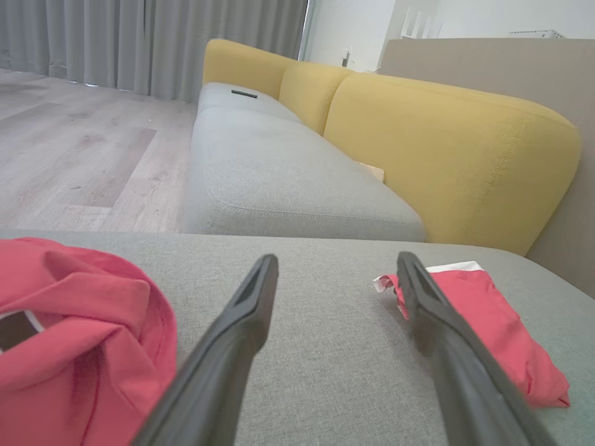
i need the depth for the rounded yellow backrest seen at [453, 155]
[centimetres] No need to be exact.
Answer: 76
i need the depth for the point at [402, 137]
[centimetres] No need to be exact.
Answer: 97
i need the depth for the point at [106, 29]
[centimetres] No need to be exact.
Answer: 295
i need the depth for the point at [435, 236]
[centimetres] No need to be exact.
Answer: 78
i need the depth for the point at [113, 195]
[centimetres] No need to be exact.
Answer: 122
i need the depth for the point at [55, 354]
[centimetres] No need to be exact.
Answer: 14
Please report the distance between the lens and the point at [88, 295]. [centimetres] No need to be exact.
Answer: 17
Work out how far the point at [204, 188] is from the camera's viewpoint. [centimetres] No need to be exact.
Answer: 66
